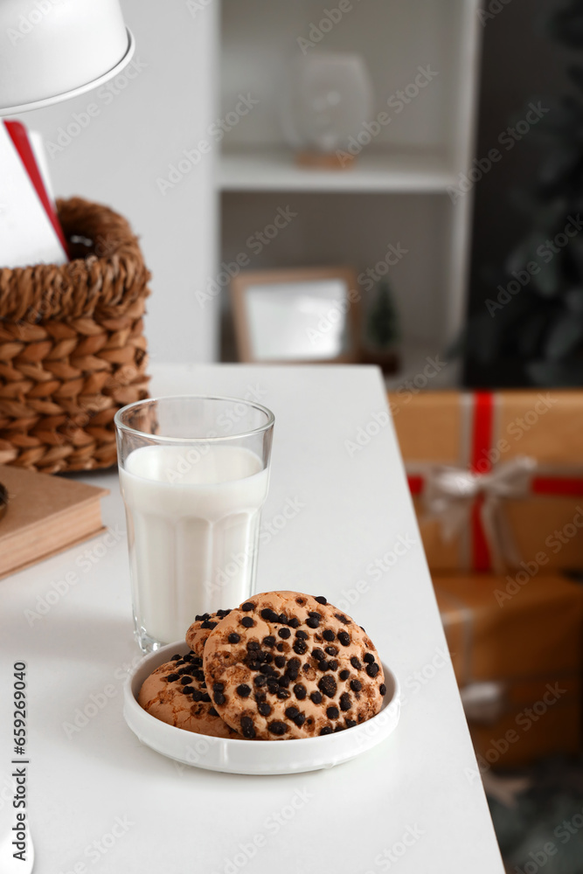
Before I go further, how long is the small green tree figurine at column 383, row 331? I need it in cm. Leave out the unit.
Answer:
12.3
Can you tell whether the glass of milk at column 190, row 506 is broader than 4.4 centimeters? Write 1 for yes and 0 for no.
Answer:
1
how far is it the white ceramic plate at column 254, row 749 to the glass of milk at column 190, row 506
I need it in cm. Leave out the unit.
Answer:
14.6
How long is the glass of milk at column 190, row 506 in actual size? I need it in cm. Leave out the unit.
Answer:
13.6
